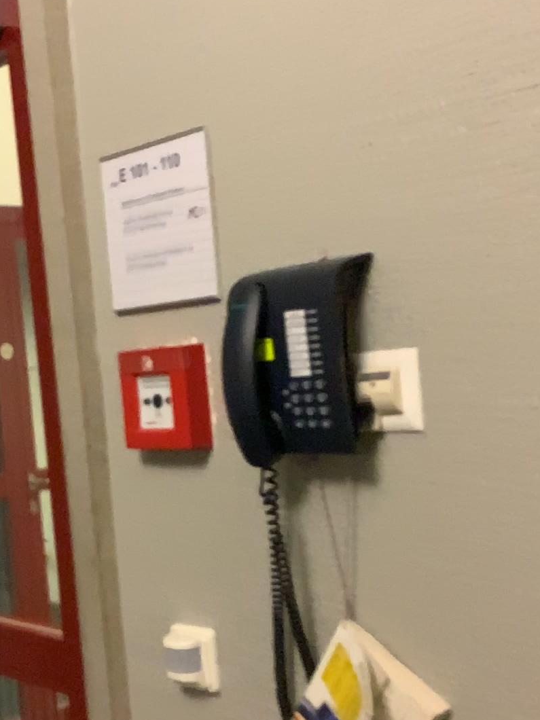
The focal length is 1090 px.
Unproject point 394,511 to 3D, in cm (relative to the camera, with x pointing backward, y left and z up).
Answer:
(-119, -13, -16)

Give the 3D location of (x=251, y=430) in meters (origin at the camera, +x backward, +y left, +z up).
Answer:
(-1.24, 0.02, -0.08)

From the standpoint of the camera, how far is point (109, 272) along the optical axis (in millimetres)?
1486

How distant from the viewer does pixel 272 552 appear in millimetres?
1309

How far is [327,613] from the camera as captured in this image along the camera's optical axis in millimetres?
1254

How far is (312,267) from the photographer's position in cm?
119

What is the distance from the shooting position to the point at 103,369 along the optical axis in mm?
1505

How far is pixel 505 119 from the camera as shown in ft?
3.50

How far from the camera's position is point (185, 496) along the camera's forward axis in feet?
4.71

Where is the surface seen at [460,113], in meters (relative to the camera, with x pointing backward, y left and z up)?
(-1.10, -0.19, 0.24)

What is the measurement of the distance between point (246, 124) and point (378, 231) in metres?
0.24

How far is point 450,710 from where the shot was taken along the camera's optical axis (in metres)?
1.15

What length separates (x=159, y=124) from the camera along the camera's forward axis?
4.65 feet
